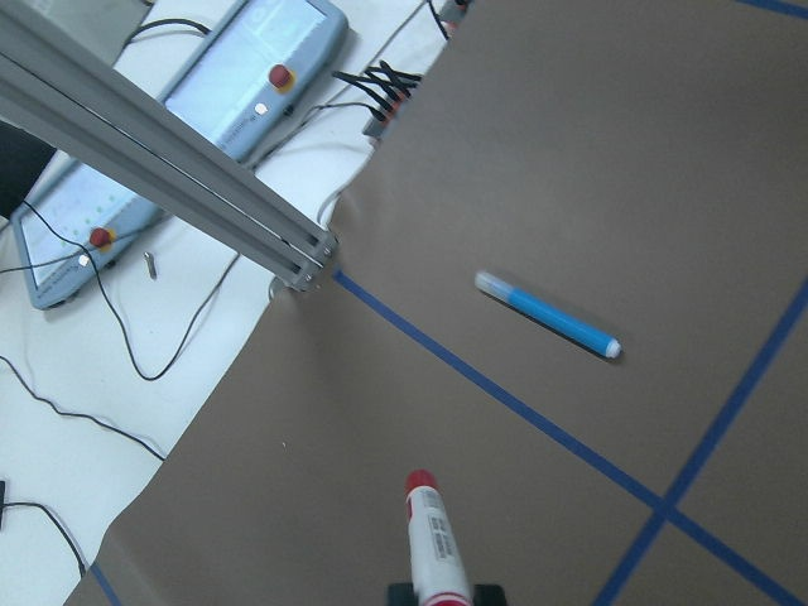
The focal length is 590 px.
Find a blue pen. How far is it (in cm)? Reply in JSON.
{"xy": [582, 333], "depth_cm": 47.7}
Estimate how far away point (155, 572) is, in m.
0.574
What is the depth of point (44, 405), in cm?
89.1
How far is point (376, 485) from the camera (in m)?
0.514
